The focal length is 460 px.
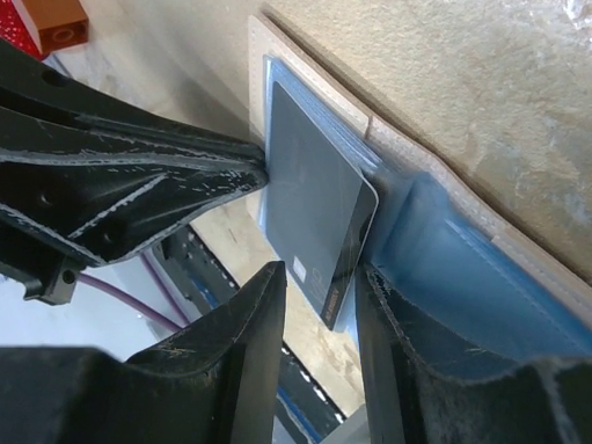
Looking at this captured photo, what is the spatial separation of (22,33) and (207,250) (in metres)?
0.256

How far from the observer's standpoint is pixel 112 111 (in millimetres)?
165

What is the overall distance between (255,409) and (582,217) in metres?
0.074

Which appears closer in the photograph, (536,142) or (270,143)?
(536,142)

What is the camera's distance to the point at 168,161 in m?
0.164

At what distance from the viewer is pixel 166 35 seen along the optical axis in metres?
0.213

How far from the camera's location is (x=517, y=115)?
9.0 cm

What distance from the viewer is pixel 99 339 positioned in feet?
8.307

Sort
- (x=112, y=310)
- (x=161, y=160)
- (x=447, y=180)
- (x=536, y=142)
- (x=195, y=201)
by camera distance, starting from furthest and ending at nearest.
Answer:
(x=112, y=310), (x=195, y=201), (x=161, y=160), (x=447, y=180), (x=536, y=142)

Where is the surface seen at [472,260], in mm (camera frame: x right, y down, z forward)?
(43, 9, 110)

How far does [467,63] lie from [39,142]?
0.132 metres

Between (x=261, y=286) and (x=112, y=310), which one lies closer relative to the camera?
(x=261, y=286)

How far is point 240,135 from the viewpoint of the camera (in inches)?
7.84

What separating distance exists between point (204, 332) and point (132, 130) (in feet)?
0.334

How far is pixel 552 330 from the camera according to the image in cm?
10.0

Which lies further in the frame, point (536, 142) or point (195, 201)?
point (195, 201)

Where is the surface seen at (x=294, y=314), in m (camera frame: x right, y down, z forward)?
(0.000, 0.050, 0.247)

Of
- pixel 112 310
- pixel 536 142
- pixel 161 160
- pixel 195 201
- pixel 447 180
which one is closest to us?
pixel 536 142

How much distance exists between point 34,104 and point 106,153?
0.029m

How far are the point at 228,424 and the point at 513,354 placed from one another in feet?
0.266

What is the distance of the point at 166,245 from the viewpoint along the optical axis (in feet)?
1.290

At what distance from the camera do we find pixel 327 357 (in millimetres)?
240

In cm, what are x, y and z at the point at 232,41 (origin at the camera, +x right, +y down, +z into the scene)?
(-2.3, -6.6, 16.8)
